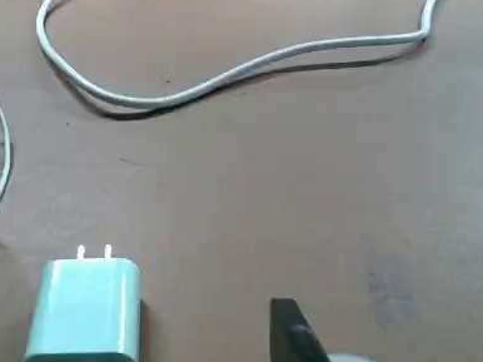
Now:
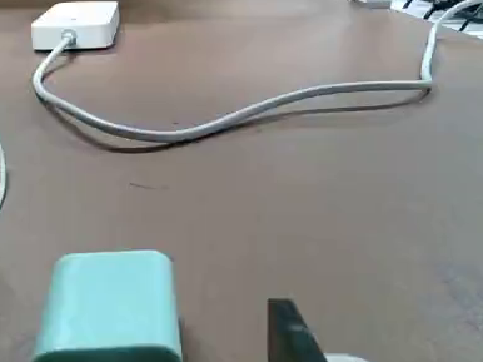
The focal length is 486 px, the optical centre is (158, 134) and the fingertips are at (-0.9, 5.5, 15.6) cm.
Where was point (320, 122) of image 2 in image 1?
[309, 80]
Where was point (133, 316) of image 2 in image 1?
[100, 325]
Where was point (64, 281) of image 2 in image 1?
[49, 289]
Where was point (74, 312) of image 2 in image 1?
[55, 320]
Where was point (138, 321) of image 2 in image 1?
[103, 330]
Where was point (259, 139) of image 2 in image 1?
[246, 102]
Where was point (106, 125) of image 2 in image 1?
[100, 93]
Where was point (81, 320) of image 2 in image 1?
[61, 327]
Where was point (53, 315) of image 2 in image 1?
[39, 319]
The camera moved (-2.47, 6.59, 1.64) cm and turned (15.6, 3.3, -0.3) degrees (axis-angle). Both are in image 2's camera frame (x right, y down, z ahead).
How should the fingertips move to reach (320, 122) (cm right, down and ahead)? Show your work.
In image 1: (309, 80)
Lens distortion: small
Corrected for the turn = (309, 80) rotated by (-15.6, -3.3, 0.3) degrees = (280, 214)
Disparity in y = 214 - 122 = 92 px
Pixels from centre = 214 - 134 = 80 px
Depth = (focal length × move down - pixels from centre × move ahead) / disparity = (486 × 6.59 - 80 × 1.64) / 92 = (3202.74 - 131.2) / 92 = 3071.54 / 92 = 33.4 cm
Right of the camera = (x - centre x) × depth / focal length = (320 - 158) × 33.4 / 486 = 11.1 cm
Down from the camera = (y - centre y) × depth / focal length = (122 - 134) × 33.4 / 486 = -0.8 cm
Offset = (right, down, depth) - fingertips = (11.1, -0.8, 33.4) - (-0.9, 5.5, 15.6) = (12.0, -6.3, 17.8) cm
If I closed now, would that point be between the fingertips? no
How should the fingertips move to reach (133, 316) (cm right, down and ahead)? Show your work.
In image 1: (100, 325)
Lens distortion: small
Corrected for the turn = (100, 325) rotated by (-15.6, -3.3, 0.3) degrees = (57, 504)
Disparity in y = 504 - 316 = 188 px
Pixels from centre = 504 - 134 = 370 px
Depth = (focal length × move down - pixels from centre × move ahead) / disparity = (486 × 6.59 - 370 × 1.64) / 188 = (3202.74 - 606.8) / 188 = 2595.94 / 188 = 13.8 cm
Right of the camera = (x - centre x) × depth / focal length = (133 - 158) × 13.8 / 486 = -0.7 cm
Down from the camera = (y - centre y) × depth / focal length = (316 - 134) × 13.8 / 486 = 5.2 cm
Offset = (right, down, depth) - fingertips = (-0.7, 5.2, 13.8) - (-0.9, 5.5, 15.6) = (0.2, -0.3, -1.8) cm
If I closed now, would that point be between the fingertips? yes
